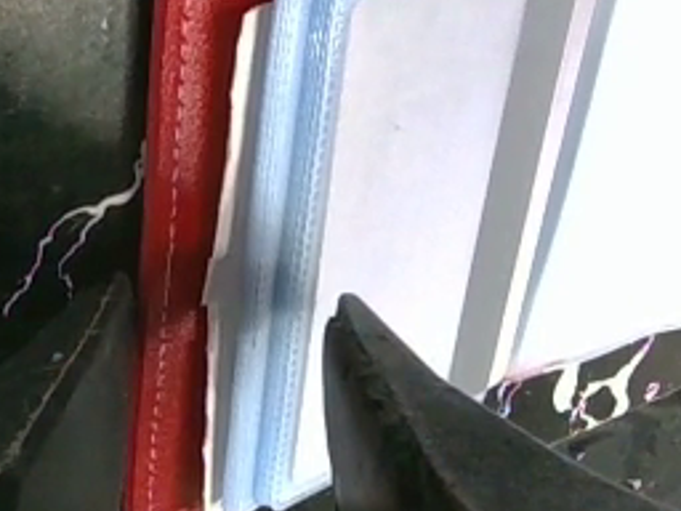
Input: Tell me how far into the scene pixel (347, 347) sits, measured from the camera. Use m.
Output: 0.122 m
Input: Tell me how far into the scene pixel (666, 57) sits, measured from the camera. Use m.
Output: 0.190 m
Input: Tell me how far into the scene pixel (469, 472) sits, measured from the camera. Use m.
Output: 0.086 m
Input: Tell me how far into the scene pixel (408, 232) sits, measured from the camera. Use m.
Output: 0.165 m
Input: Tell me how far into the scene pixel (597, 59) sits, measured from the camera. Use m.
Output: 0.181 m
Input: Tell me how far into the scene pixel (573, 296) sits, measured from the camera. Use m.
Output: 0.214 m
